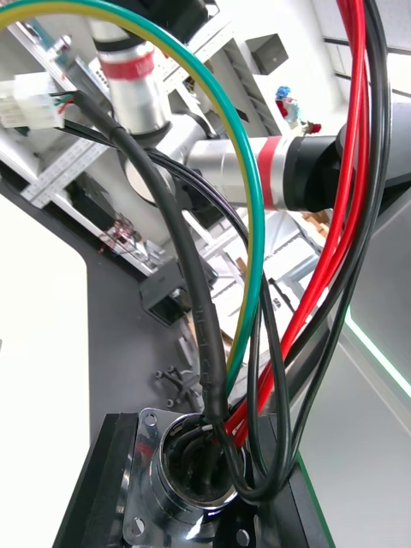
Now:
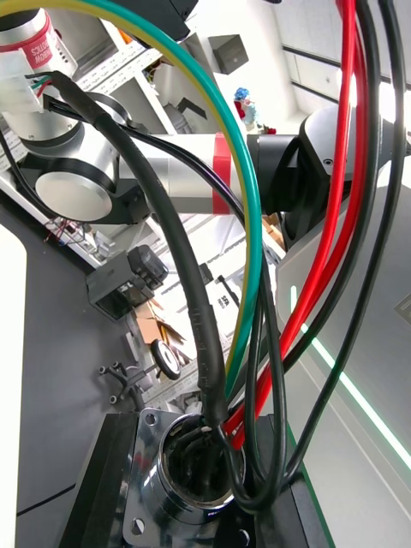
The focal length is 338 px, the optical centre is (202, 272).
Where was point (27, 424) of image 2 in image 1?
[92, 425]
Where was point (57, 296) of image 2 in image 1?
[114, 304]
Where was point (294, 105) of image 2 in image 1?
[339, 97]
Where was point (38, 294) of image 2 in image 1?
[97, 302]
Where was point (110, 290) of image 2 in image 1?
[163, 297]
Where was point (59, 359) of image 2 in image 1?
[118, 363]
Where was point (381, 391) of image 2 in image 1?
out of view
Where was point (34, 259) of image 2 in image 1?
[91, 269]
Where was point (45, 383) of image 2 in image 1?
[106, 386]
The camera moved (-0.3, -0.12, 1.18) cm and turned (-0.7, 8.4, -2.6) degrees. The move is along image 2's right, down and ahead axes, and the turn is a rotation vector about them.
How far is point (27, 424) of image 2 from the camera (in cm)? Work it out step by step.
Same point in image 1: (92, 425)
Lens distortion: small
Corrected for the turn = (92, 425) rotated by (0.7, -8.4, 2.6) degrees = (27, 423)
Parallax in y = 423 − 424 = -1 px, too small to triangulate
Depth by eye ≈ 146.9 cm
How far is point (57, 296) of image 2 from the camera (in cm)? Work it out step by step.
Same point in image 1: (114, 304)
Lens distortion: small
Corrected for the turn = (114, 304) rotated by (0.7, -8.4, 2.6) degrees = (57, 296)
Parallax in x = 57 − 57 = 0 px, too small to triangulate
Depth by eye ≈ 229.7 cm
